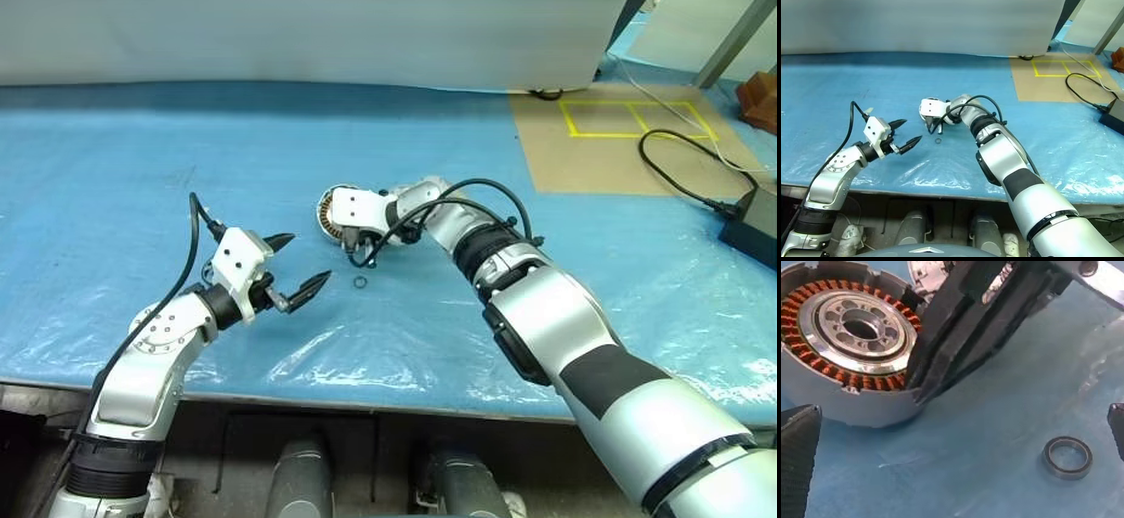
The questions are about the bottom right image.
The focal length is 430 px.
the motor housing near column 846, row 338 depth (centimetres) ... 19.2
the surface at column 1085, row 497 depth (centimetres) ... 18.4
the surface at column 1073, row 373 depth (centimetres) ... 23.9
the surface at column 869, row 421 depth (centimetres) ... 18.6
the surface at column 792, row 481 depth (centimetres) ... 8.3
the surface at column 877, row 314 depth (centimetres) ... 20.9
